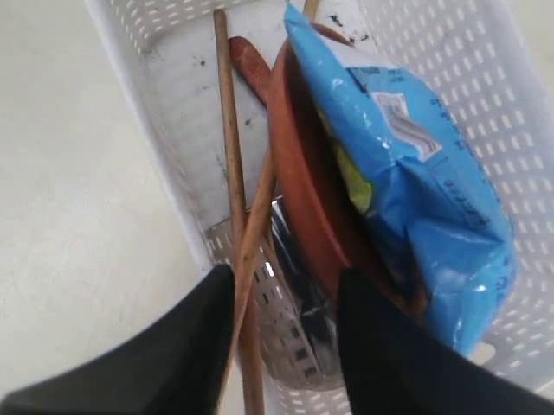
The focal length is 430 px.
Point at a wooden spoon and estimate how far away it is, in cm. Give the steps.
Position in the image: (250, 60)
Endpoints: (240, 78), (264, 60)
Apparent size = sqrt((264 - 240)^2 + (78 - 60)^2) = 30 px
True size: about 1.6 cm
Depth = focal length * true size / apparent size = 430 * 1.6 / 30 = 22.9 cm
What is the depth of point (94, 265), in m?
0.215
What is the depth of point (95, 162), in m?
0.218
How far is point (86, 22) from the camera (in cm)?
22.2
